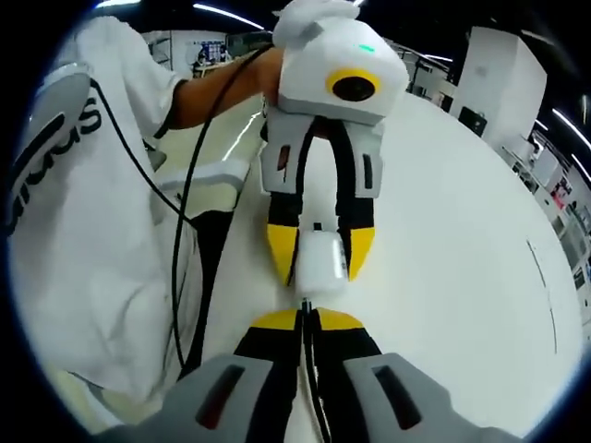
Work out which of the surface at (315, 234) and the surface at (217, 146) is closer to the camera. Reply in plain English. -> Weighing the surface at (315, 234) against the surface at (217, 146) for camera distance, the nearer is the surface at (315, 234).
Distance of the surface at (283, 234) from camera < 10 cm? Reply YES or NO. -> NO
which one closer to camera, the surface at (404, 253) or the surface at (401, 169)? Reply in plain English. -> Between the surface at (404, 253) and the surface at (401, 169), the one that comes first in depth is the surface at (404, 253).
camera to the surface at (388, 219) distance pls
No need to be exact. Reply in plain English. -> In camera coordinates, the surface at (388, 219) has a depth of 22 cm.
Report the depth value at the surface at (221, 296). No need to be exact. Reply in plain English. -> In this image, the depth of the surface at (221, 296) is roughly 14 cm.
